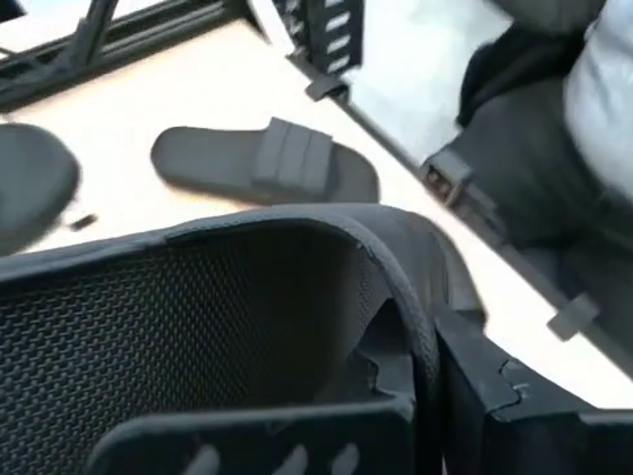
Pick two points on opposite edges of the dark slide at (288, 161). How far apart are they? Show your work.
True size ≈ 23.5 cm
Endpoints: (155, 165), (364, 159)
Apparent size = √((364 - 155)² + (165 - 159)²) = 209 px
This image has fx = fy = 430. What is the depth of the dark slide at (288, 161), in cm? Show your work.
Depth = focal length · true size / apparent size = 430 · 23.5 / 209 = 48.3 cm
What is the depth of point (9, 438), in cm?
12.3
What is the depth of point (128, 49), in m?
0.567
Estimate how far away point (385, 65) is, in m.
1.713
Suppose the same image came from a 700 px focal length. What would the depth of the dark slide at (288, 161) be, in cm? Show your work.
Depth = focal length · true size / apparent size = 700 · 23.5 / 209 = 78.7 cm
